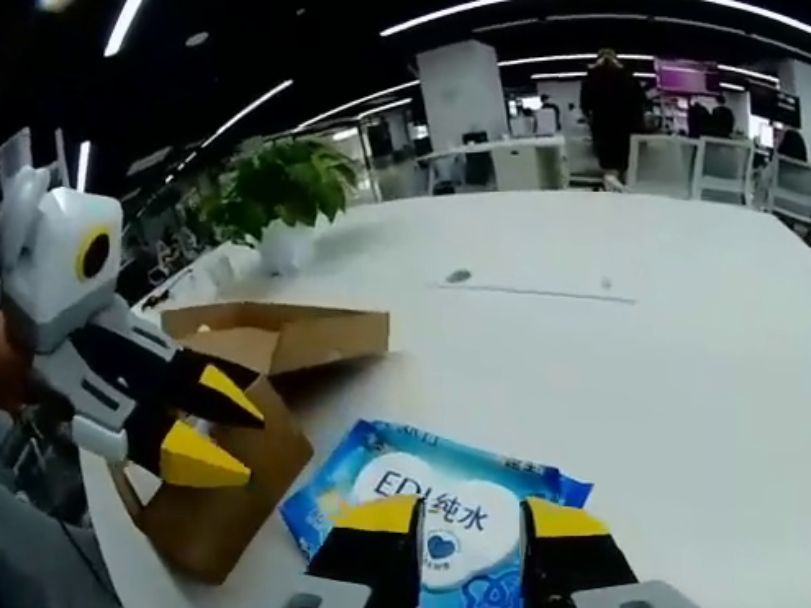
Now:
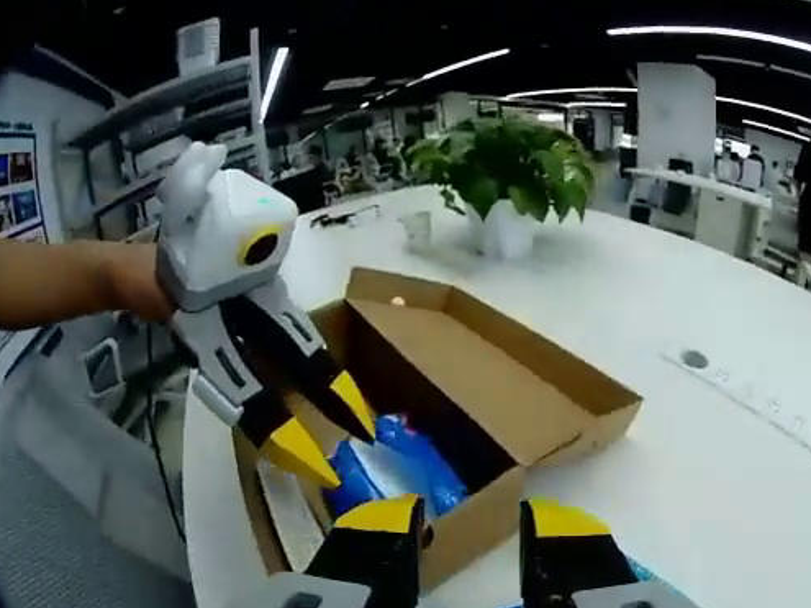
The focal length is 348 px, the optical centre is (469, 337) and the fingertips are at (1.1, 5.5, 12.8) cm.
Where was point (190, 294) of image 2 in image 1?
[42, 328]
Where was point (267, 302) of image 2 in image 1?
[115, 323]
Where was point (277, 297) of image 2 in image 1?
[122, 316]
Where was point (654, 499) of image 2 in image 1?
[426, 384]
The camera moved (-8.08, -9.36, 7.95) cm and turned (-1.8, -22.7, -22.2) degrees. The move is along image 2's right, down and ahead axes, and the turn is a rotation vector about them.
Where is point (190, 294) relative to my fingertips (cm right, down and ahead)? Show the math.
Match in image 1: (42, 328)
Lens distortion: too large to triangulate
Depth ≈ 13.4 cm
Right of the camera ≈ -14.2 cm
Down from the camera ≈ -2.2 cm
Offset = (right, down, depth) - fingertips = (-14.2, -2.2, 13.4) - (1.1, 5.5, 12.8) = (-15.3, -7.7, 0.6) cm
Between the fingers? no
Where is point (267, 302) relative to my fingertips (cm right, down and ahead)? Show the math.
Match in image 1: (115, 323)
Lens distortion: too large to triangulate
Depth ≈ 19.2 cm
Right of the camera ≈ -12.7 cm
Down from the camera ≈ -2.2 cm
Offset = (right, down, depth) - fingertips = (-12.7, -2.2, 19.2) - (1.1, 5.5, 12.8) = (-13.8, -7.7, 6.4) cm
Between the fingers? no
